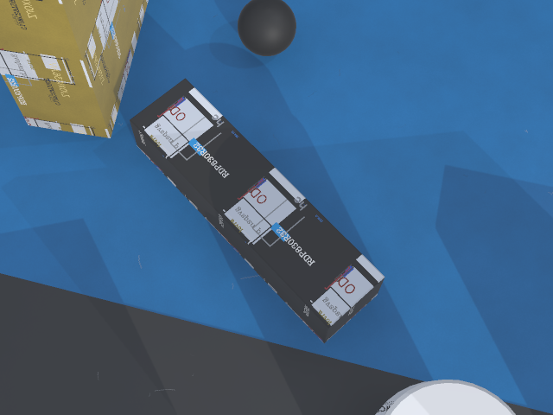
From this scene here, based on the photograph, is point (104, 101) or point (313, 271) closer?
point (313, 271)

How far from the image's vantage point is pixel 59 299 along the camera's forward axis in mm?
510

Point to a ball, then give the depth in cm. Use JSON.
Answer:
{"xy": [266, 27], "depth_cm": 54.7}

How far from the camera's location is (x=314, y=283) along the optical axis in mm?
478

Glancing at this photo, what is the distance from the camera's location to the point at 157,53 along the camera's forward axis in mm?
580

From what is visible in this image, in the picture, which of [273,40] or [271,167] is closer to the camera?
[271,167]

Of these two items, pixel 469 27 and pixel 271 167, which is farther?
pixel 469 27

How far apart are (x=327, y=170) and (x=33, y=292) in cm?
20.0

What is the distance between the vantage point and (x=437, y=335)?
50.6 cm

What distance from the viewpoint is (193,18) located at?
1.941 feet

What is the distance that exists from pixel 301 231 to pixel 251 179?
4.5cm

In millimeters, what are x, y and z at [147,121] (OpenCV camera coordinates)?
(-80, -53, 517)

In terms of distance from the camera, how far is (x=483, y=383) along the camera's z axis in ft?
1.624

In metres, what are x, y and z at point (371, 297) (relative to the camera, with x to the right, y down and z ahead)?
(0.057, 0.054, 0.504)

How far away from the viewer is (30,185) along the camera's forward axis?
0.540m

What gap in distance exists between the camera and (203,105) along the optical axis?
20.56 inches

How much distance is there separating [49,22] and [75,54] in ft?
0.095

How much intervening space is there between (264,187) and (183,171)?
0.164 ft
